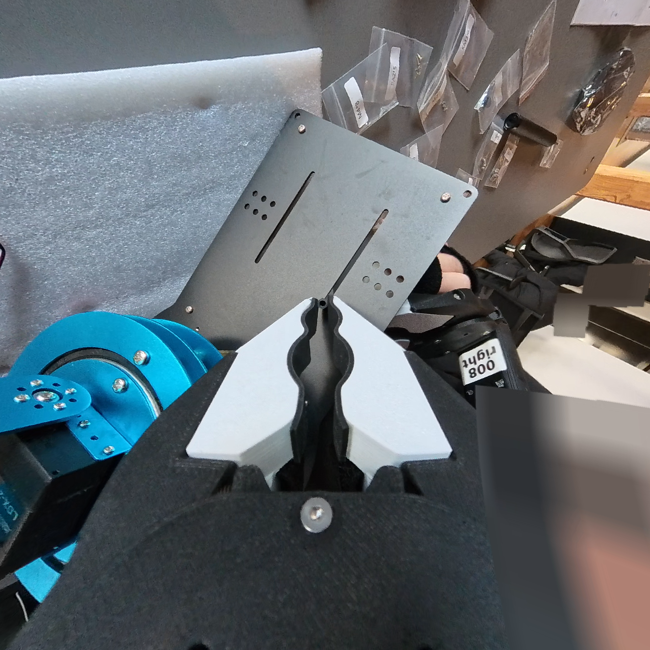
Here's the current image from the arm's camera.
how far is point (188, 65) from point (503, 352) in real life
27.3 cm

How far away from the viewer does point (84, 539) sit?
5.1 cm

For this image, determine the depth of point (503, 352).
21.7 cm

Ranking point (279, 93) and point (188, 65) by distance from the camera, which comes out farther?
Point (279, 93)

